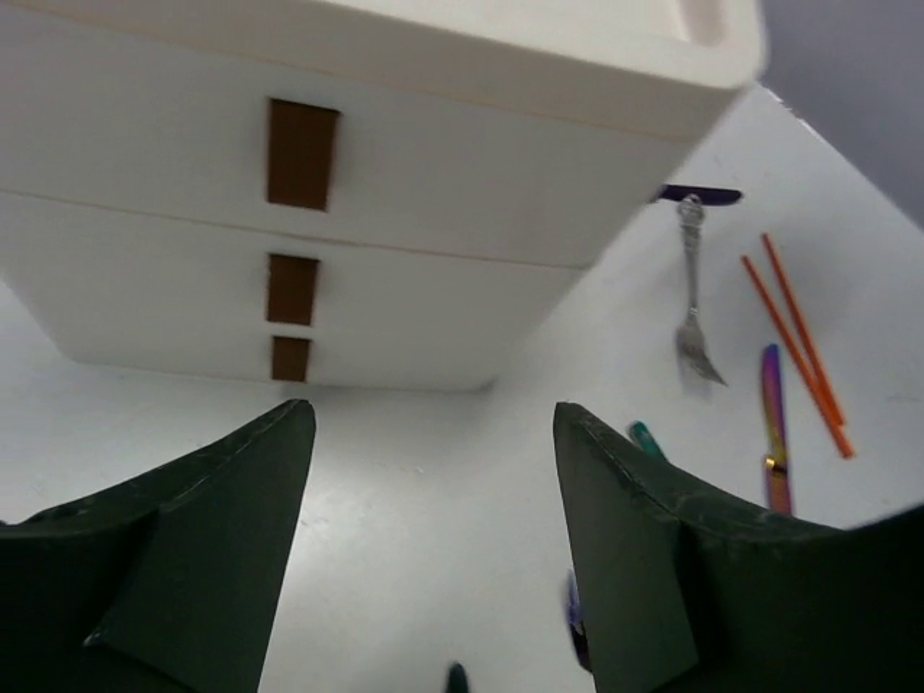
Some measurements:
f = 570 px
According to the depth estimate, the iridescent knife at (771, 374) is 45.4 centimeters from the camera.
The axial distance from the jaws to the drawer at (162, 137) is 7.7 centimeters.
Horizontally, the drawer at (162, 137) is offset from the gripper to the left.
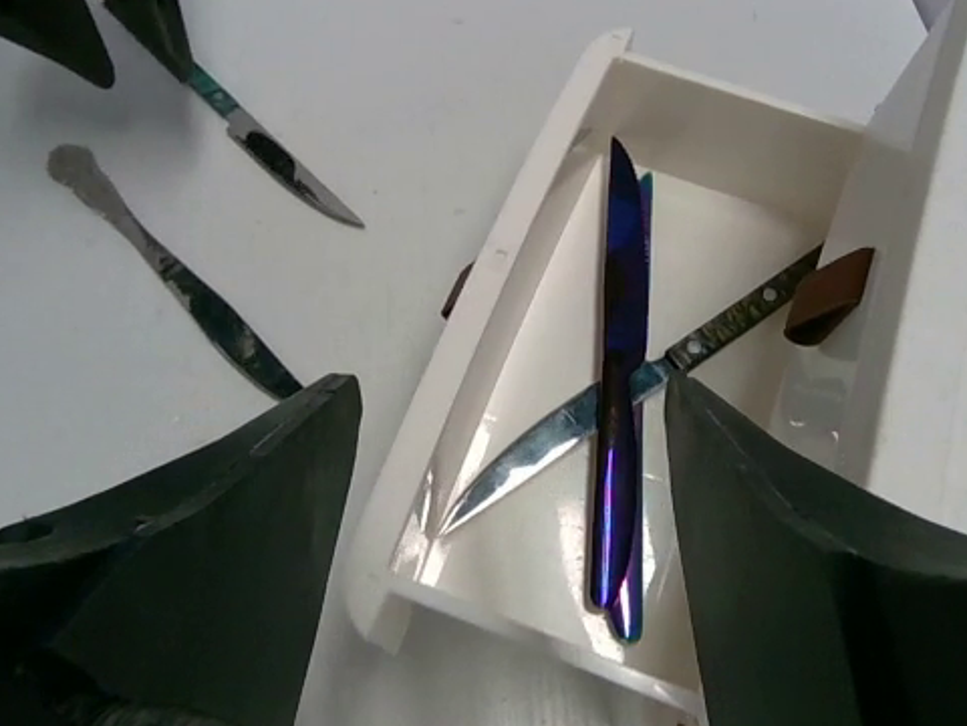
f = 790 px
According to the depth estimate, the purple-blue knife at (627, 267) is 35.8 centimeters from the camera.
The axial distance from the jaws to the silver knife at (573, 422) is 9.0 centimeters.
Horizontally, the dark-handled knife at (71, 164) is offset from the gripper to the left.
